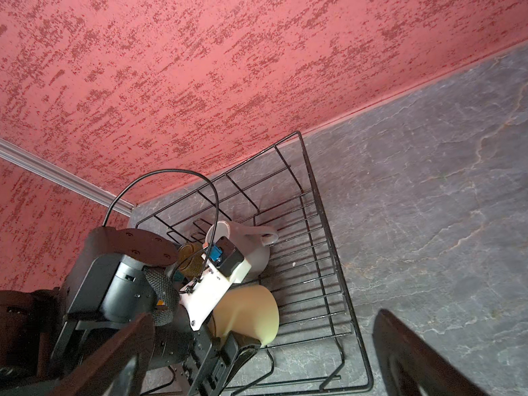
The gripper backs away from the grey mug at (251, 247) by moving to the right.
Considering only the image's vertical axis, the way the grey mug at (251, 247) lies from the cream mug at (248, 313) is up.
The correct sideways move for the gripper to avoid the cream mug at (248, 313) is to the right.
